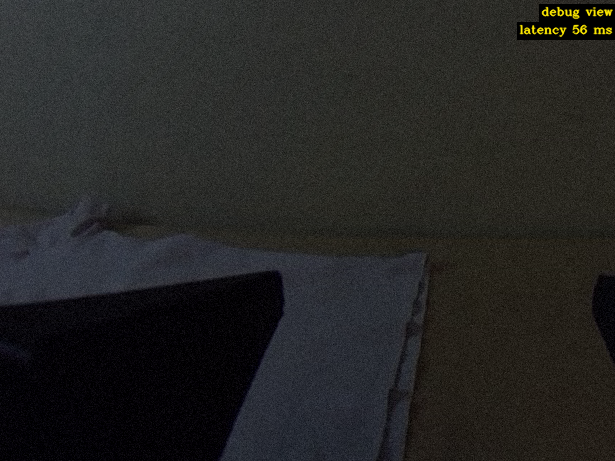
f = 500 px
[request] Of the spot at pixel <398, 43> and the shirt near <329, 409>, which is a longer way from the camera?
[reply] spot at pixel <398, 43>
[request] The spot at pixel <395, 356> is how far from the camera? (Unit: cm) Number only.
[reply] 34.2
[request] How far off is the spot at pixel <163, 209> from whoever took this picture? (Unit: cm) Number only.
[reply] 67.5
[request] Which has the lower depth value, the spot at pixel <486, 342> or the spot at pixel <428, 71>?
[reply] spot at pixel <486, 342>
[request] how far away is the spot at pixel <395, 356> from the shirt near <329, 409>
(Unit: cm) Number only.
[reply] 7.3
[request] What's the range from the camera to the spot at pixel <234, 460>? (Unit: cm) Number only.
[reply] 25.7
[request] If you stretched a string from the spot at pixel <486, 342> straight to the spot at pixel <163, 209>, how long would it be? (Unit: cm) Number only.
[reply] 48.1
